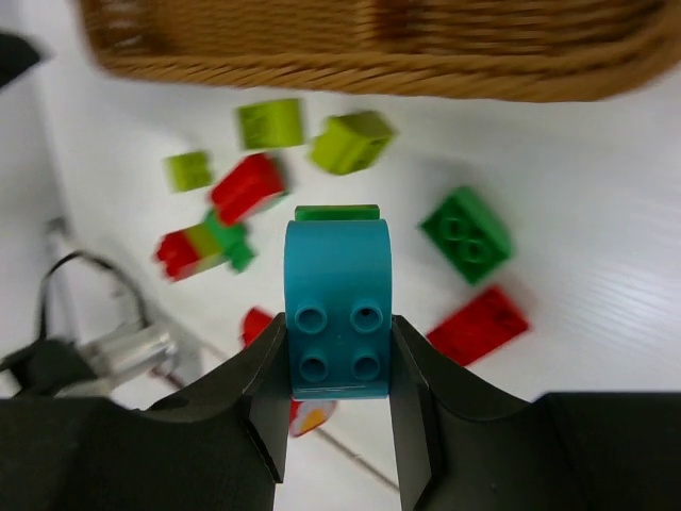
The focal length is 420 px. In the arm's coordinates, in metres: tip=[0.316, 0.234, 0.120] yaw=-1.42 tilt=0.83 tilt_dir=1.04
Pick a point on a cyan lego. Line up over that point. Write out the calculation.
Cyan lego: at (336, 260)
Going straight down, the gripper lands at: (469, 244)
Offset right in the image: about 0.009 m (measured parallel to the ground, though from here the point appears left of the landing spot)
Offset up in the image: about 0.029 m (measured parallel to the ground, though from here the point appears below the landing spot)
Image right, in the arm's axes = (cos(yaw), sin(yaw)) = (cos(-1.42), sin(-1.42)) = (0.150, -0.989)
Image up, in the arm's axes = (-sin(yaw), cos(yaw)) = (0.989, 0.150)
Move = offset right * image right + offset up * image up = 0.009 * (0.150, -0.989) + 0.029 * (0.989, 0.150) = (0.030, -0.005) m
Goal = tip + move = (0.316, 0.234) + (0.030, -0.005) = (0.346, 0.229) m
Length of the move = sqrt(0.030^2 + (-0.005)^2) = 0.030 m
Lined up before the move (within 0.02 m)? 0.030 >= 0.02, so no
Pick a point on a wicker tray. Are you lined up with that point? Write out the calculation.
Wicker tray: at (564, 32)
Going straight down, the gripper lands at: (469, 244)
Offset right in the image: about 0.028 m
Offset up in the image: about 0.101 m
Image right, in the arm's axes = (cos(yaw), sin(yaw)) = (cos(-1.42), sin(-1.42)) = (0.150, -0.989)
Image up, in the arm's axes = (-sin(yaw), cos(yaw)) = (0.989, 0.150)
Move = offset right * image right + offset up * image up = 0.028 * (0.150, -0.989) + 0.101 * (0.989, 0.150) = (0.104, -0.013) m
Goal = tip + move = (0.316, 0.234) + (0.104, -0.013) = (0.420, 0.221) m
Length of the move = sqrt(0.104^2 + (-0.013)^2) = 0.105 m
Lined up (within 0.02 m)? 0.105 >= 0.02, so no
